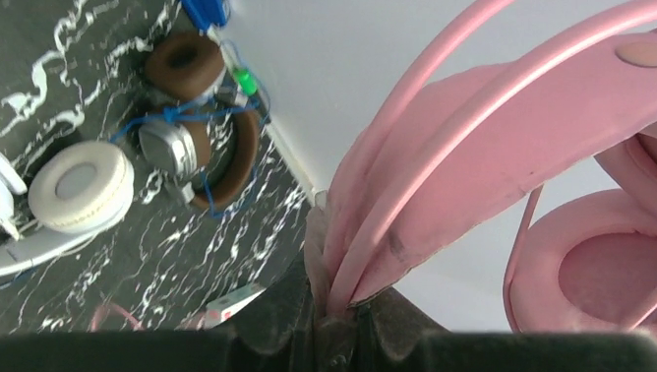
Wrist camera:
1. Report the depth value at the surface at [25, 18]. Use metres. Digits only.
0.354
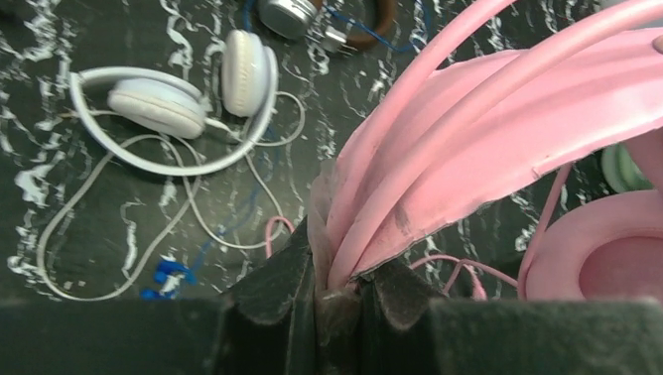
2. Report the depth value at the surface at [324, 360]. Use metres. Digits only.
0.107
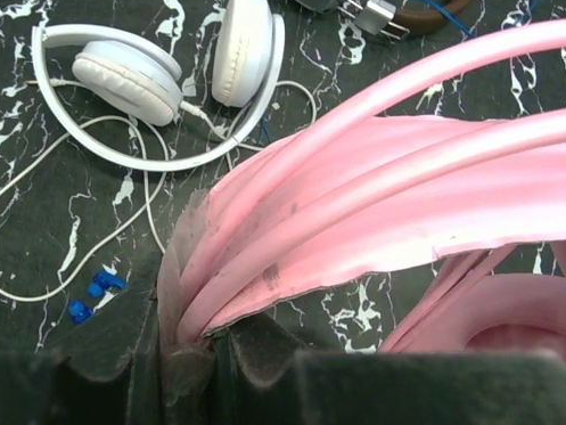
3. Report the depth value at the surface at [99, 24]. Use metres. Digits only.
0.429
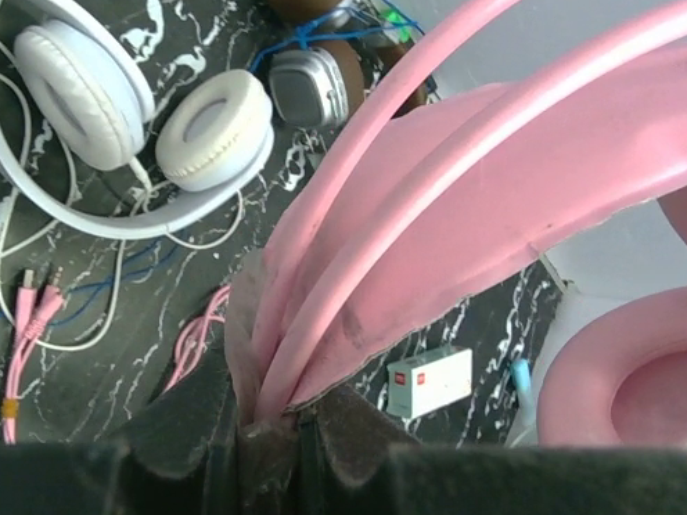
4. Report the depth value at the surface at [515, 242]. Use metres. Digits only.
0.090
